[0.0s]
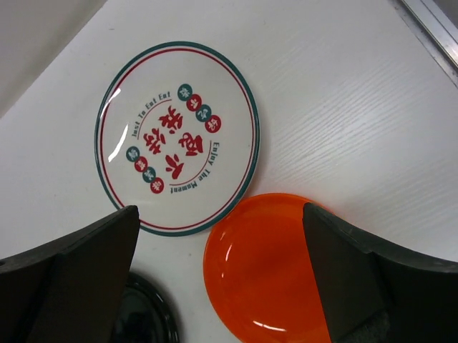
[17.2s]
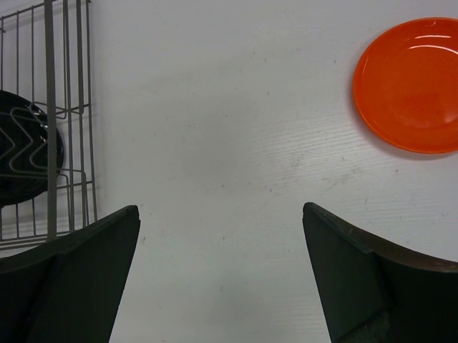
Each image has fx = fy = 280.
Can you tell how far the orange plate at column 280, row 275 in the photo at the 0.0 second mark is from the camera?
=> 26 cm
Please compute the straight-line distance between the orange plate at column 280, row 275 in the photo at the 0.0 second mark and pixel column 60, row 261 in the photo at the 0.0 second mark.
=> 22 cm
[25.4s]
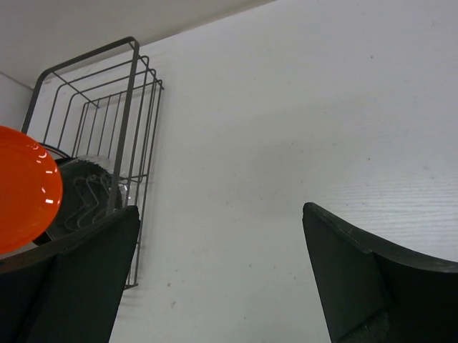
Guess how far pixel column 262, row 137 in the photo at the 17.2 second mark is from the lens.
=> 35 cm
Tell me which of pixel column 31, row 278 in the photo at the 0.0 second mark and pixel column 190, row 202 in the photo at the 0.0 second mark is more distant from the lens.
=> pixel column 190, row 202 in the photo at the 0.0 second mark
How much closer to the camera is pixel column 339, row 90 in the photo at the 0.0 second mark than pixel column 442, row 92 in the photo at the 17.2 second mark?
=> 5 cm
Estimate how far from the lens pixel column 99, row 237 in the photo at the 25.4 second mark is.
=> 10 cm
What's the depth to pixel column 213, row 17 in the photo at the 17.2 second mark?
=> 38 cm
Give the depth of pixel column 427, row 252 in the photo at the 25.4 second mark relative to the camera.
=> 29 cm
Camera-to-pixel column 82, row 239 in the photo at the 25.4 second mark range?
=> 10 cm
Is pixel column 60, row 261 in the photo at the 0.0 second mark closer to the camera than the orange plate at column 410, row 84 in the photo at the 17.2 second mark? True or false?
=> true
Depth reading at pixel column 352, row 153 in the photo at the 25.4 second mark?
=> 36 cm
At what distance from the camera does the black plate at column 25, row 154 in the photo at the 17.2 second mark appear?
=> 35 cm
